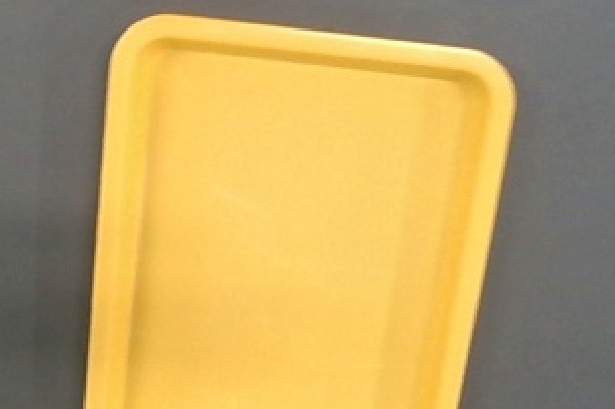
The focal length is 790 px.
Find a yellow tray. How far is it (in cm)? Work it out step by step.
Pixel: (300, 180)
Opposite edges: (98, 237), (481, 282)
Size in pixels = √((481 - 98)² + (282 - 237)²) = 386 px
Real size ≈ 26.3 cm
Distance = focal length × real size / size in pixels = 790 × 26.3 / 386 = 53.8 cm
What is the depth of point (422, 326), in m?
0.573
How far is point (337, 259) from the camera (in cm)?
56.6
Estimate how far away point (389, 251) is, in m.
0.563
